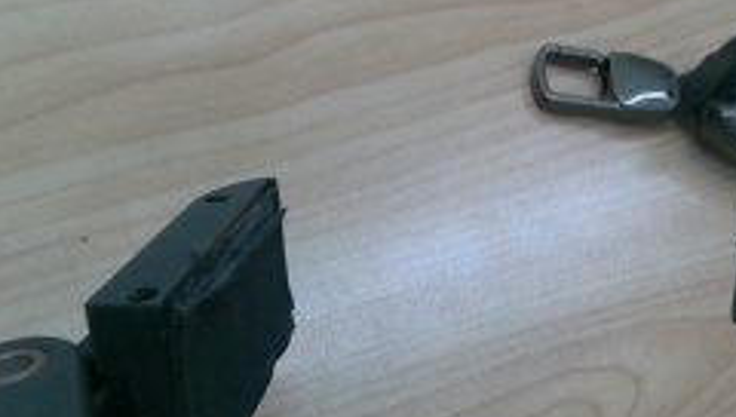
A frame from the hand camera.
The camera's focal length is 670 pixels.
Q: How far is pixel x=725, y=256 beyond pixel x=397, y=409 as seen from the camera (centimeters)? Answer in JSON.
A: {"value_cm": 2.9}
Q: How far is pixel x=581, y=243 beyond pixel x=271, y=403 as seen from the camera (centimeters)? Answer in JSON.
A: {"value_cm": 2.7}
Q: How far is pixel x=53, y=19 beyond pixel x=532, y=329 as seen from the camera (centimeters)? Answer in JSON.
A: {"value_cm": 2.3}
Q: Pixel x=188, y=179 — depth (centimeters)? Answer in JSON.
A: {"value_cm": 15.7}
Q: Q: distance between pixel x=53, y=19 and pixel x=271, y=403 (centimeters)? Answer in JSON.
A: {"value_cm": 10.6}
